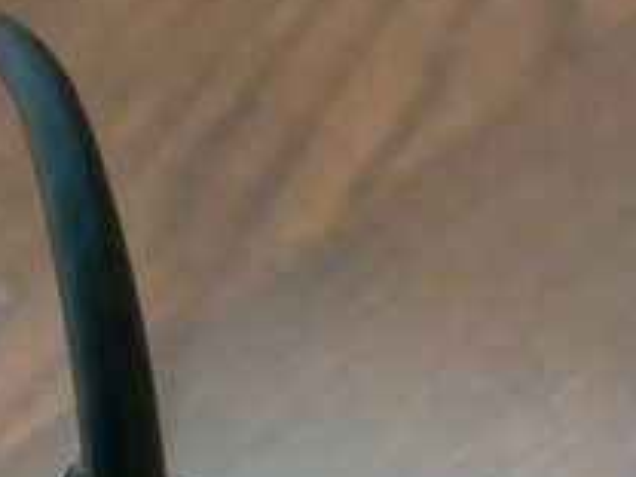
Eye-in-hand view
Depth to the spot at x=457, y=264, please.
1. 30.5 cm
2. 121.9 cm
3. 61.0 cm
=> 1. 30.5 cm
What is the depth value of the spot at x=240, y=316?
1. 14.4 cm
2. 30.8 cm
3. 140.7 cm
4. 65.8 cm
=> 2. 30.8 cm
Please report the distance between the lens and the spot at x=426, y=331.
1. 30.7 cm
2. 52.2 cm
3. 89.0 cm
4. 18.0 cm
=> 1. 30.7 cm
